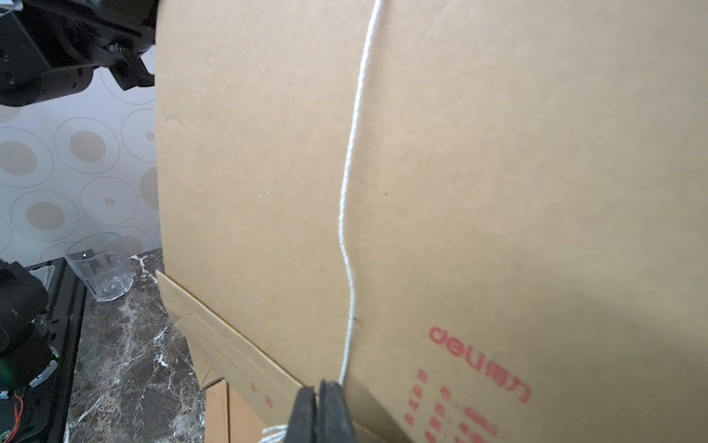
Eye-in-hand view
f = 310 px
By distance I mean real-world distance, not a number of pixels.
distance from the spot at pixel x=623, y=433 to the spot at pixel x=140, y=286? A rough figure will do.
647 mm
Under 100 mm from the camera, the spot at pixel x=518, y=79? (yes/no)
yes
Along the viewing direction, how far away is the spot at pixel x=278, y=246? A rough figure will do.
120 mm
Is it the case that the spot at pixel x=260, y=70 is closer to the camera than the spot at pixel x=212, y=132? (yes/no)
yes
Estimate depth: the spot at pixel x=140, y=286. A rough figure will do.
526 mm
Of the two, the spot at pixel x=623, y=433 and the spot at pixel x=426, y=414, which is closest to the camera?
the spot at pixel x=623, y=433
